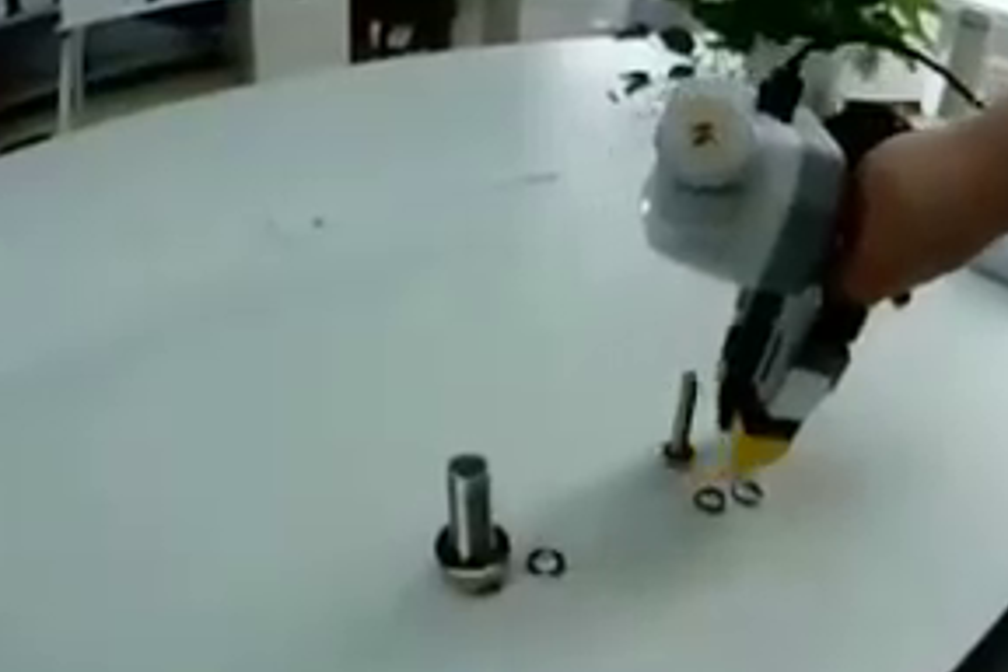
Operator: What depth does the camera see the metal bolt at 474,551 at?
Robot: 0.326 meters.
